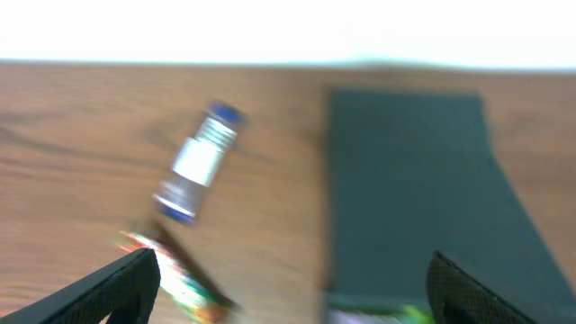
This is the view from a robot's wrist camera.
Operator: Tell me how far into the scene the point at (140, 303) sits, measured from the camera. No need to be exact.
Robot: 9 cm
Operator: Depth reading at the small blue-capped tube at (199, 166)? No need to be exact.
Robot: 34 cm
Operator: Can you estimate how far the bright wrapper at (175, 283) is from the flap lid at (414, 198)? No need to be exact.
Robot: 26 cm
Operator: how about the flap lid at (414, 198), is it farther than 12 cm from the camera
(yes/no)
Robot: yes
